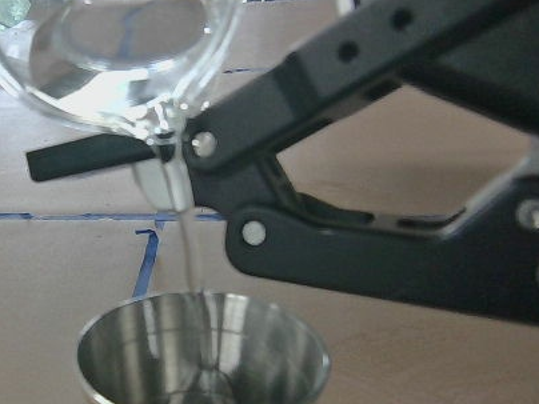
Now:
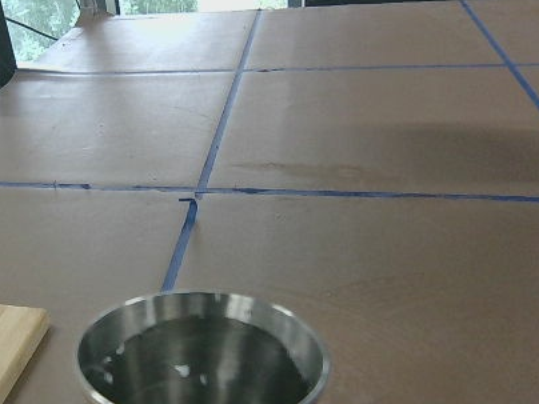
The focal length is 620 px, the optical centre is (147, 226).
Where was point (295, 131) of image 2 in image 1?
hidden
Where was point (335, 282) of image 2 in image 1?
[329, 336]
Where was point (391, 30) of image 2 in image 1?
hidden
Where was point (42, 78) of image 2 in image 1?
out of view
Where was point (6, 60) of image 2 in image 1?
out of view
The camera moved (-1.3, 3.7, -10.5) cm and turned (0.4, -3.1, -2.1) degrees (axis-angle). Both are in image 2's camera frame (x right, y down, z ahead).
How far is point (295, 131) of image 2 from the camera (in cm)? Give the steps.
Match in image 1: hidden, so can't triangulate
Depth by eye ≈ 79.5 cm
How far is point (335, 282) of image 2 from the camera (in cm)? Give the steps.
Match in image 1: (329, 336)
Lens distortion: small
Corrected for the turn = (329, 336) rotated by (-0.4, 3.1, 2.1) degrees = (362, 350)
Disparity in y = 350 − 282 = 68 px
Pixels from centre = 350 − 226 = 124 px
Depth = (focal length × move down − pixels from centre × move ahead) ÷ disparity = (620 × 3.7 − 124 × (-10.5)) ÷ 68 = (2294 − (-1302)) ÷ 68 = 3596 ÷ 68 = 52.9 cm
